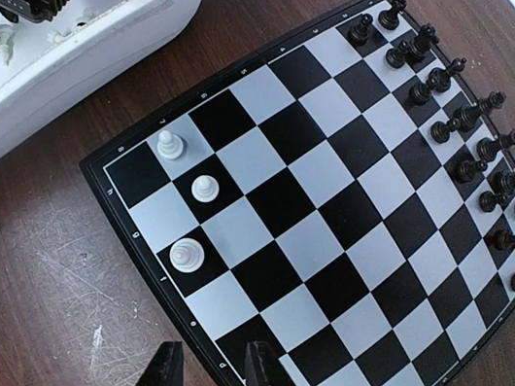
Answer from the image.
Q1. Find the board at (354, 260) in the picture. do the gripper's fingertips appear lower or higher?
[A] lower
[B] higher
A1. A

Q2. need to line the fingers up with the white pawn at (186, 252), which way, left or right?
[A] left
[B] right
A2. A

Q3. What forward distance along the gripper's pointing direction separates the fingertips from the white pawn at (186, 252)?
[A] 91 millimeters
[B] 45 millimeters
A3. A

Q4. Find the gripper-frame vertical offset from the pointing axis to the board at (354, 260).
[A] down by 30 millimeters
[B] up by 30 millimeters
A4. A

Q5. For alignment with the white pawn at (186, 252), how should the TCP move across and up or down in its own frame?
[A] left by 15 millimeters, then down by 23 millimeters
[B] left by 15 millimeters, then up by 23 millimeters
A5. A

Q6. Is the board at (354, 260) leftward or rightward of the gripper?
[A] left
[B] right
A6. B

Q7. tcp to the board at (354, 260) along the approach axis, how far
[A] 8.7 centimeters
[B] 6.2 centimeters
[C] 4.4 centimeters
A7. A

